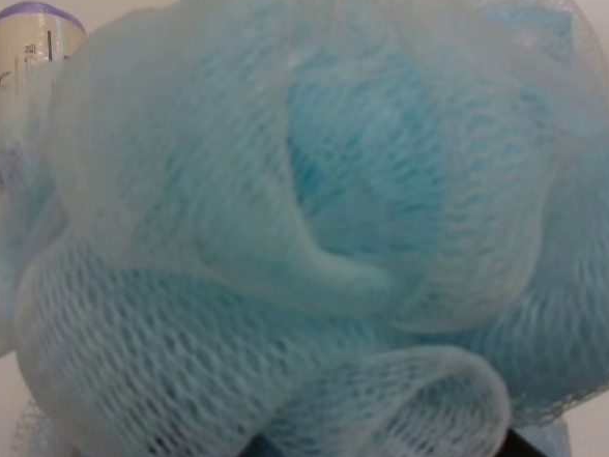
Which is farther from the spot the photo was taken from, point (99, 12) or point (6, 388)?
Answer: point (99, 12)
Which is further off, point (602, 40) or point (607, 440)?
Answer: point (602, 40)
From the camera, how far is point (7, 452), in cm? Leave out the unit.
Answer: 35.7
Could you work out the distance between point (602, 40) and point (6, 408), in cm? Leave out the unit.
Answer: 43.8
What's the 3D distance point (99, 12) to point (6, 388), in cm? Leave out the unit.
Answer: 26.3
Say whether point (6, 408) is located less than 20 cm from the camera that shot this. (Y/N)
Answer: N
